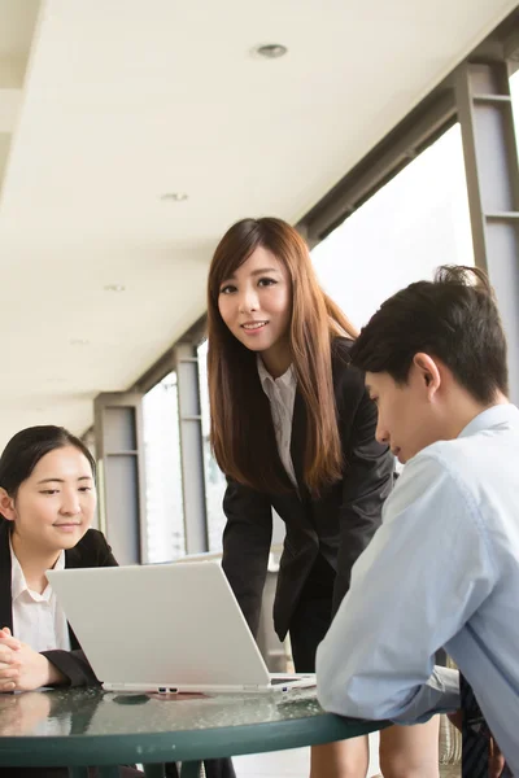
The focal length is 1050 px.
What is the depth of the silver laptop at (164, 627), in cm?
138.0
